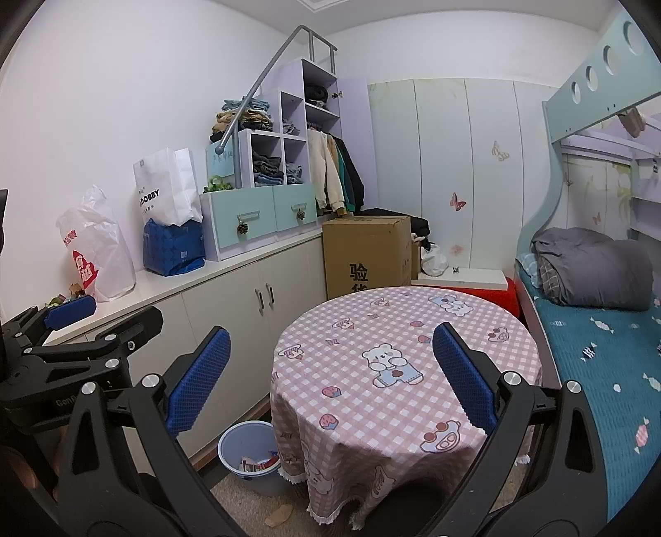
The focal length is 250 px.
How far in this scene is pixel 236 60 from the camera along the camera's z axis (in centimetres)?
127.7

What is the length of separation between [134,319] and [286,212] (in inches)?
49.94

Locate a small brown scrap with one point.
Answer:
[278,516]

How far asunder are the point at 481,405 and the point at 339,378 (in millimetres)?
382

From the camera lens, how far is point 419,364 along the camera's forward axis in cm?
41.6

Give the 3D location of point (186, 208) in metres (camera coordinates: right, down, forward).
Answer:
(-0.553, -0.176, 0.847)

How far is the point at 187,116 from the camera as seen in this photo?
42.93 inches

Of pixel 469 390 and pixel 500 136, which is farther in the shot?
pixel 500 136

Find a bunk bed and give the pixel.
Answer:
(599, 331)

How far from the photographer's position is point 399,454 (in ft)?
0.792

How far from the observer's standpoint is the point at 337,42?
1726 mm

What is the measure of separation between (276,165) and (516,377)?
1.390 metres

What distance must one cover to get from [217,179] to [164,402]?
4.353 ft

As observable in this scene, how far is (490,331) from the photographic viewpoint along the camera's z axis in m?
0.465

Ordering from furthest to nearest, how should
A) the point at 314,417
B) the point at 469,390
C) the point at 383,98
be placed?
the point at 383,98, the point at 314,417, the point at 469,390

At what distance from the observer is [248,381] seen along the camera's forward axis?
1.019 metres

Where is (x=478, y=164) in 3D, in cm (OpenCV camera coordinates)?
(104.2, -65.0, 152.5)

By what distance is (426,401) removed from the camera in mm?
325

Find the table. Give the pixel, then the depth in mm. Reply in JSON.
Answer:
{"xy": [408, 359], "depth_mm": 433}

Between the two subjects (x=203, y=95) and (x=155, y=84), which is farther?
(x=203, y=95)
